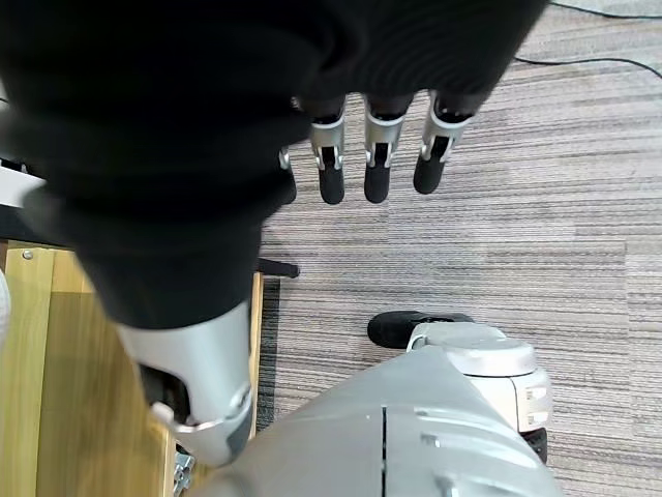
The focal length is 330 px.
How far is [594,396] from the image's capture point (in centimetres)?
48.5

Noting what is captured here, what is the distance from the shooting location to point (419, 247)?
1.890 ft

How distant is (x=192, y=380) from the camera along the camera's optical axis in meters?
0.063

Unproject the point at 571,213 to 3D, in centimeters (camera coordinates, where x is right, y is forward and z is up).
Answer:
(40.1, 51.2, 8.3)

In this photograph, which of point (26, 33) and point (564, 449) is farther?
point (564, 449)

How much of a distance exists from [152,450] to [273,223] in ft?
1.417

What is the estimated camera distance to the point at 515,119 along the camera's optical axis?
21.49 inches

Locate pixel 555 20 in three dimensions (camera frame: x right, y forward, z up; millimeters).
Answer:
(403, 538, 416)

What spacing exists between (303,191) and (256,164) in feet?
1.988

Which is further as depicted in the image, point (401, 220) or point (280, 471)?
point (401, 220)

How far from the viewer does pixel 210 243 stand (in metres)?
0.050

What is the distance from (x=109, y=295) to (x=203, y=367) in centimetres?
2.1

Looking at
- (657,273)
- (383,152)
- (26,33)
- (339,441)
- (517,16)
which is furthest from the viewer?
(657,273)

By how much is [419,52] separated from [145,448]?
0.460 m

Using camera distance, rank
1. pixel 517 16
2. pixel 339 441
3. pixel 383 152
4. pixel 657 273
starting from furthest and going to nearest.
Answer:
pixel 657 273, pixel 383 152, pixel 339 441, pixel 517 16

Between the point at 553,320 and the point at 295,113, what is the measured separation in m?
0.588

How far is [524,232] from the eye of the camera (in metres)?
0.529

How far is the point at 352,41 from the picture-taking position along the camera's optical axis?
0.065 meters

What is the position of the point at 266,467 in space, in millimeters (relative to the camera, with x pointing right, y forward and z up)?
(-12, 74, -46)

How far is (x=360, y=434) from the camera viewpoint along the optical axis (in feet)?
0.333

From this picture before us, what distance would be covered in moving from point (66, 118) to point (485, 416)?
0.139 meters

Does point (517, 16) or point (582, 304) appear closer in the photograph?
point (517, 16)

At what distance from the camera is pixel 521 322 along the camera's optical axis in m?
0.521
